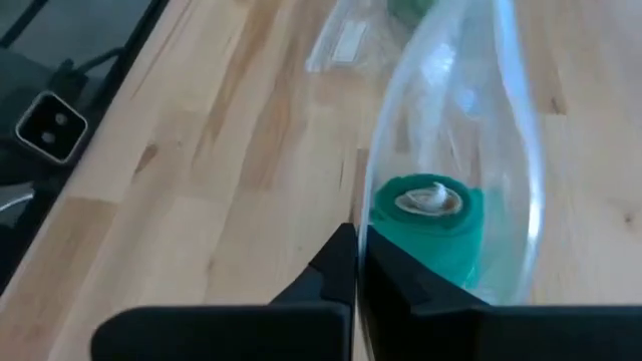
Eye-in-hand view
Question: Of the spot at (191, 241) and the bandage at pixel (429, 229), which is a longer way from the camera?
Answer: The spot at (191, 241)

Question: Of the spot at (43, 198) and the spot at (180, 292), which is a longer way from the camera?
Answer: The spot at (43, 198)

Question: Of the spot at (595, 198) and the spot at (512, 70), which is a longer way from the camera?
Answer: The spot at (512, 70)

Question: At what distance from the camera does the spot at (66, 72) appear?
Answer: 266 millimetres

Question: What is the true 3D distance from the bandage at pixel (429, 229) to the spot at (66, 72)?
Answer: 311 millimetres

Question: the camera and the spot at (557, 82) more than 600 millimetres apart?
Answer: No

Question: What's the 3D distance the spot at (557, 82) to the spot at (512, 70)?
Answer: 39 millimetres

